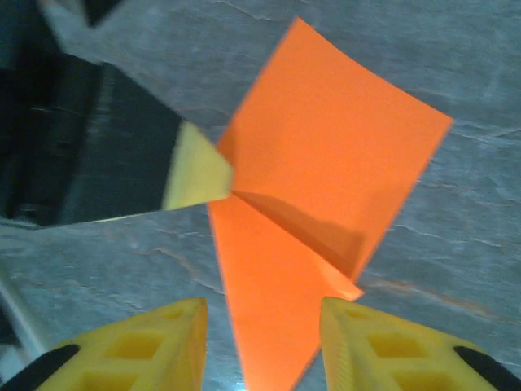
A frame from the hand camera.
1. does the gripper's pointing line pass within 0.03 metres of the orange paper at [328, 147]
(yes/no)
No
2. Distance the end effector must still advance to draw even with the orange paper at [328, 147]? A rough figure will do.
Approx. 11 centimetres.
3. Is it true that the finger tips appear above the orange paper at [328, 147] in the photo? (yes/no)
No.
